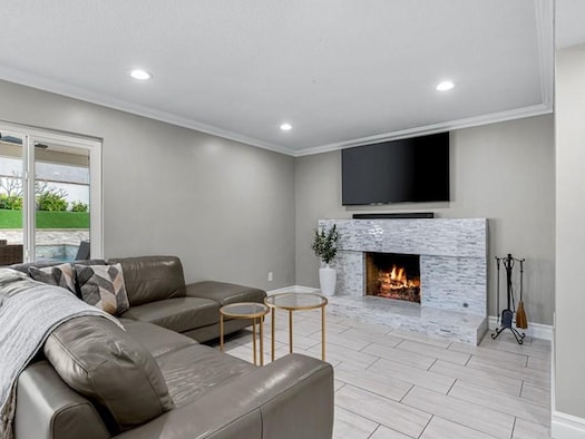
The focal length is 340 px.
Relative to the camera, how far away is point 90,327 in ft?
3.62

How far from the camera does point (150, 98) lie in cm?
341

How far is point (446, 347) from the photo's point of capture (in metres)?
3.43

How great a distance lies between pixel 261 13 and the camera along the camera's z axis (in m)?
2.05

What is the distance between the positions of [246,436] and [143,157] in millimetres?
3379

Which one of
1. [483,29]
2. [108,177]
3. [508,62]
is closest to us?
[483,29]

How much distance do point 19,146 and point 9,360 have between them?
255cm

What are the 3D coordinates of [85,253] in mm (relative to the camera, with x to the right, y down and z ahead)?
(-2073, 339, 3314)

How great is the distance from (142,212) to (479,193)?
3.94 meters

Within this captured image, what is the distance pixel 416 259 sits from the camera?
4669mm

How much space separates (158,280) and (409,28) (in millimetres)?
3068

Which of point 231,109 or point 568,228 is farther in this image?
point 231,109

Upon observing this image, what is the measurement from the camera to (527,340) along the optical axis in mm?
3598

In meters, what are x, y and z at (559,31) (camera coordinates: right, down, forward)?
(1.42, -1.00, 1.85)

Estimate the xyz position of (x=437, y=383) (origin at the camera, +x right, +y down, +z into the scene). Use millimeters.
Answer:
(1121, 1277, 2639)

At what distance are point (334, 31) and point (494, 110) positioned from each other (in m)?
2.51

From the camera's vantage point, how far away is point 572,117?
6.52 ft

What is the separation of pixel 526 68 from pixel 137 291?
12.9 feet

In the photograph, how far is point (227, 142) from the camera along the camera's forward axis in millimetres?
4682

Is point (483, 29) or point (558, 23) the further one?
point (483, 29)

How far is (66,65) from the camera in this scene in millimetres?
2671

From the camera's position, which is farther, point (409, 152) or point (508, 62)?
point (409, 152)

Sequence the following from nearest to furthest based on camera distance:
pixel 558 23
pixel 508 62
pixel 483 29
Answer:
1. pixel 558 23
2. pixel 483 29
3. pixel 508 62
